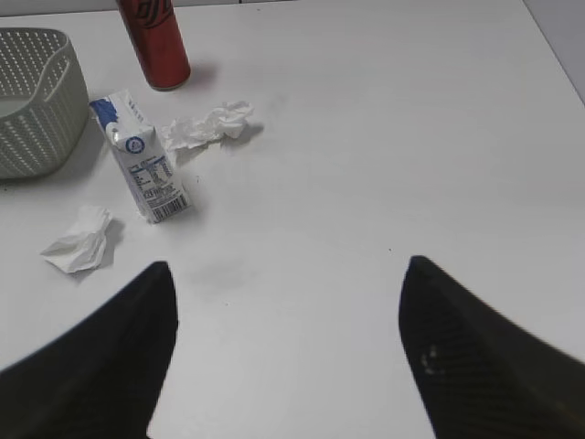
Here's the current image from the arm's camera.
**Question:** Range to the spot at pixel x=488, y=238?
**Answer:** Approximately 39.2 cm.

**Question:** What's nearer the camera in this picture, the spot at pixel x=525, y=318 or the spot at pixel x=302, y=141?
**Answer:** That would be the spot at pixel x=525, y=318.

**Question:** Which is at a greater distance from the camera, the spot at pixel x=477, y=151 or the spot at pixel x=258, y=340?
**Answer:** The spot at pixel x=477, y=151 is deeper.

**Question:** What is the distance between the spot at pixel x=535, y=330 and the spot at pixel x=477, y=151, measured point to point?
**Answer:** My estimate is 18.7 cm.

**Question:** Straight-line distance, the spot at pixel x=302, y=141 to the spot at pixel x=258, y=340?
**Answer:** Around 22.1 cm.

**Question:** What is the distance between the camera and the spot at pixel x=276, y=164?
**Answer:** The spot at pixel x=276, y=164 sits about 46.3 cm away.

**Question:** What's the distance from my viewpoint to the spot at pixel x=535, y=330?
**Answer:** About 34.0 cm.

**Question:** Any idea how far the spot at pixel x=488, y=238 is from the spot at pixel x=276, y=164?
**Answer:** Estimated: 21.3 cm.

